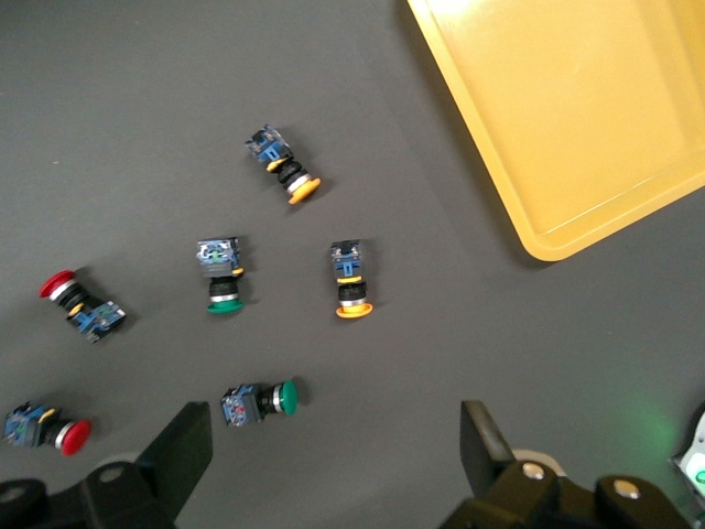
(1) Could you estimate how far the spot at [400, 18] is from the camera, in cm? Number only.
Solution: 42.1
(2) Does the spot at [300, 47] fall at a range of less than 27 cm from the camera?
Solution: Nope
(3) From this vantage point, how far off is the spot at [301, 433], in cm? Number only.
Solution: 51.2
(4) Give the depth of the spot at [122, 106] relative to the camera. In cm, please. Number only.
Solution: 43.4
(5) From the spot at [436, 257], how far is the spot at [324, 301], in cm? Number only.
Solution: 13.4
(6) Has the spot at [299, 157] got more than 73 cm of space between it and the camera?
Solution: Nope
